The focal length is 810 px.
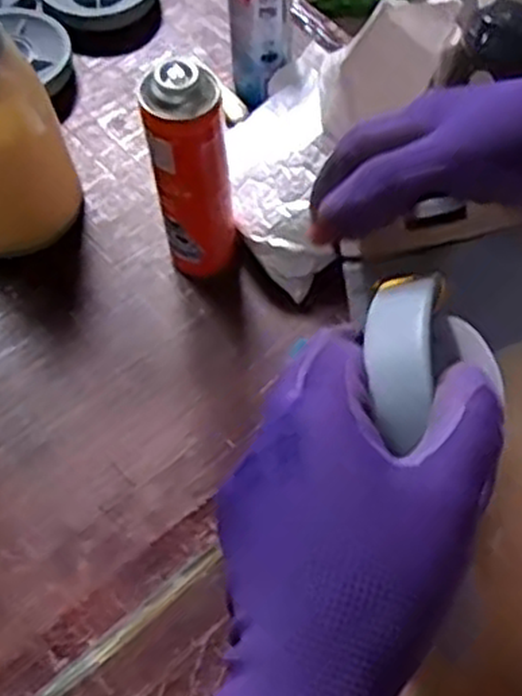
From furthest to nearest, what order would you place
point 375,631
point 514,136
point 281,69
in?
point 281,69 > point 514,136 > point 375,631

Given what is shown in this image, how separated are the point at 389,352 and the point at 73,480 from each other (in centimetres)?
46.8

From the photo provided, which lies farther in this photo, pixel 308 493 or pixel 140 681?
pixel 140 681

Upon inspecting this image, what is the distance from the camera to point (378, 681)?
0.22 meters

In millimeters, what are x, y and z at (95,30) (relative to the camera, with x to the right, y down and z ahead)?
(-189, -364, 960)

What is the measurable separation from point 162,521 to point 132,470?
0.05 metres

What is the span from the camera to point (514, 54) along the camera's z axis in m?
0.65

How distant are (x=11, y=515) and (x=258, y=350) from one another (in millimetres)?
257

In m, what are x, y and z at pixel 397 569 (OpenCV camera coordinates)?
(0.039, 0.064, 0.227)

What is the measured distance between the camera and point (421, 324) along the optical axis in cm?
28.3

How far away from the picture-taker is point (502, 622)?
32.7 centimetres

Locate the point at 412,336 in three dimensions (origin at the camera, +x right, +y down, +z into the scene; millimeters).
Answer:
(53, -4, 282)

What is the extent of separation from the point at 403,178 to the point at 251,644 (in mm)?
167

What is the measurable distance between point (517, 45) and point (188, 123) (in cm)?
27.5

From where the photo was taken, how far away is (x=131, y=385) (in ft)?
2.41

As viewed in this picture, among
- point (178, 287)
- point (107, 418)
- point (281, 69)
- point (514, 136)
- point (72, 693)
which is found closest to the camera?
point (514, 136)

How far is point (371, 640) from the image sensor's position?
22.3 centimetres

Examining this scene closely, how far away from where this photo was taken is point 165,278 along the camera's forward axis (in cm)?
79.4

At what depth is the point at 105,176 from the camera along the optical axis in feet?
2.82

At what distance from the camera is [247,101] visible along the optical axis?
0.92 metres

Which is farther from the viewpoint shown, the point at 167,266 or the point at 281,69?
the point at 281,69

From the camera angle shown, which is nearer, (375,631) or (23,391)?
(375,631)
